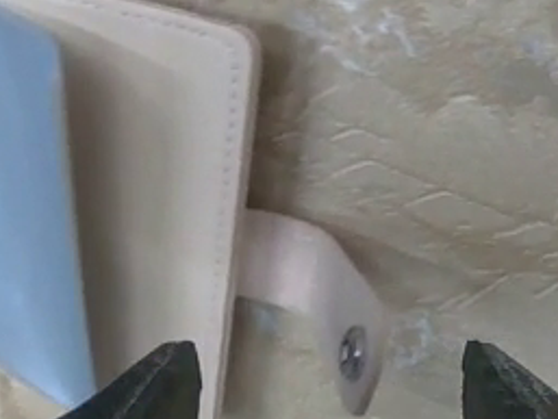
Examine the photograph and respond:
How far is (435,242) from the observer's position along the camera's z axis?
0.569 feet

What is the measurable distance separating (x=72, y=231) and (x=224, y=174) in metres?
0.031

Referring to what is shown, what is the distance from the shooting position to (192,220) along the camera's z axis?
6.91 inches

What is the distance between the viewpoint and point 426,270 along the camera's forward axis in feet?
0.580

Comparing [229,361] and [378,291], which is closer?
[378,291]

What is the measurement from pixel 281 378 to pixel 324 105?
68 mm

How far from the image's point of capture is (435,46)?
0.524 ft

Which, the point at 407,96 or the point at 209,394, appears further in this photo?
the point at 209,394

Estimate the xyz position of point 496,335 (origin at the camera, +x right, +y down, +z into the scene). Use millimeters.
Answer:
(46, 26, 176)

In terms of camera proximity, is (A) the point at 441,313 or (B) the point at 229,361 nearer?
(A) the point at 441,313

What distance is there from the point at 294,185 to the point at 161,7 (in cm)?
4.5

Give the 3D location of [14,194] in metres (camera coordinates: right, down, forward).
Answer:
(-0.057, -0.003, 0.187)

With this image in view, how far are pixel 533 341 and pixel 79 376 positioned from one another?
0.320ft

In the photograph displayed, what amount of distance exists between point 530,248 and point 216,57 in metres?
0.071

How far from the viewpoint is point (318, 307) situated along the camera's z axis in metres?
0.188

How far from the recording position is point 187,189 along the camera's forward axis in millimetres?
173

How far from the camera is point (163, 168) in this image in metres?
0.174

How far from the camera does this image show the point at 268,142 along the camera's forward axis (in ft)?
0.590

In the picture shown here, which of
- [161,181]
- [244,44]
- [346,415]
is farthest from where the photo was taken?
[346,415]

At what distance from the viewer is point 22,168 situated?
0.596 ft

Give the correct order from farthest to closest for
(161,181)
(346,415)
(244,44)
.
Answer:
(346,415)
(161,181)
(244,44)

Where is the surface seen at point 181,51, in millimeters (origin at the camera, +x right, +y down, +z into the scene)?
(-18, -29, 161)

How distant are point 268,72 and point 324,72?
1.2 centimetres
